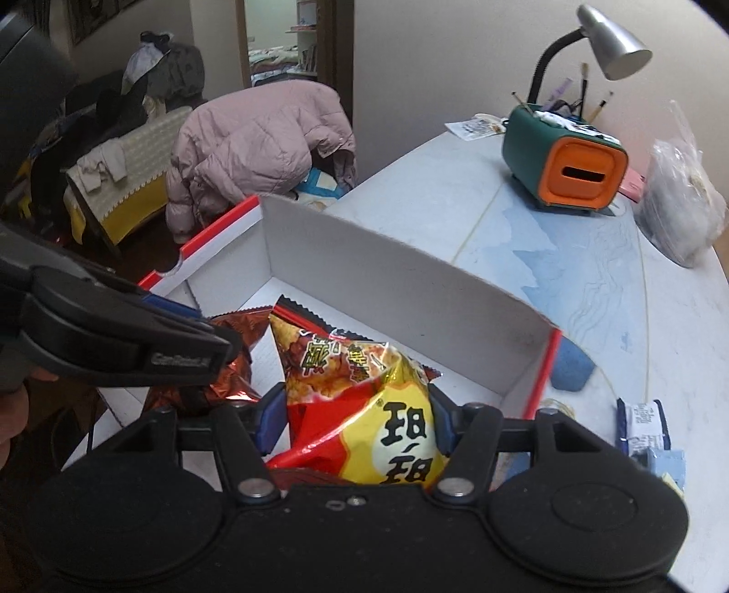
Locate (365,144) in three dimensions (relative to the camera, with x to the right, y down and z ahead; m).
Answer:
(0.032, -0.632, 1.189)

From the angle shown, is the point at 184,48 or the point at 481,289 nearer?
the point at 481,289

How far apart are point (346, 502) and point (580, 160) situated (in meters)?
0.559

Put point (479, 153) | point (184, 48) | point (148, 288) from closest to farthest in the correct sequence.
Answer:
point (148, 288) → point (479, 153) → point (184, 48)

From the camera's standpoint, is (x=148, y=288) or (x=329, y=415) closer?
(x=329, y=415)

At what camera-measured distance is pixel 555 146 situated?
38.2 centimetres

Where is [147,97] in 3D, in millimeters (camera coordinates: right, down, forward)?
(-1060, -1078, 1224)

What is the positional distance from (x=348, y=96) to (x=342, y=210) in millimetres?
2301

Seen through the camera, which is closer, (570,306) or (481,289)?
(481,289)

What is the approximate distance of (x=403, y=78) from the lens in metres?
0.913

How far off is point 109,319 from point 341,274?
0.238 meters

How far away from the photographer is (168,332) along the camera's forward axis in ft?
0.316

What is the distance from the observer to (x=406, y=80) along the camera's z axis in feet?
3.005

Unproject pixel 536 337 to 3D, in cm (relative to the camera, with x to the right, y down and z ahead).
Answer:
(12.9, 2.0, 22.0)

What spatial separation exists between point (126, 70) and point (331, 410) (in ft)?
7.062

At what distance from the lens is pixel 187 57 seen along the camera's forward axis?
1206 mm

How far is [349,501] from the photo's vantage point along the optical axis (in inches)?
2.14

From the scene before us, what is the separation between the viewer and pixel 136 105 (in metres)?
1.206

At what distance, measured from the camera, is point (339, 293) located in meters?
0.325

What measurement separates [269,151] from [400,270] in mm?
681

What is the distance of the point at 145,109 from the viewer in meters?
1.228

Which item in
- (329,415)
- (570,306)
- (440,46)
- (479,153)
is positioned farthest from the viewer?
(440,46)

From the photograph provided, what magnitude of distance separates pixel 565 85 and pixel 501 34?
0.490 m
